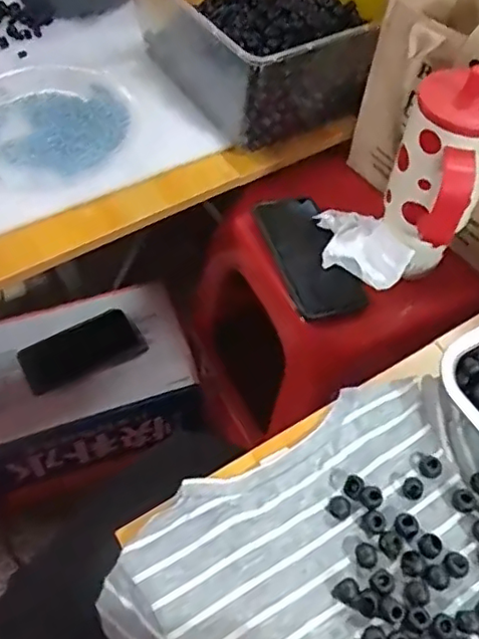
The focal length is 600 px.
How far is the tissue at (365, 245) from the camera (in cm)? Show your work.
Edge pixels: (316, 216), (413, 256)
Real size: about 11.2 cm
Apparent size = sqrt((413 - 316)^2 + (256 - 216)^2) = 105 px
Depth = focal length * real size / apparent size = 600 * 11.2 / 105 = 64.0 cm
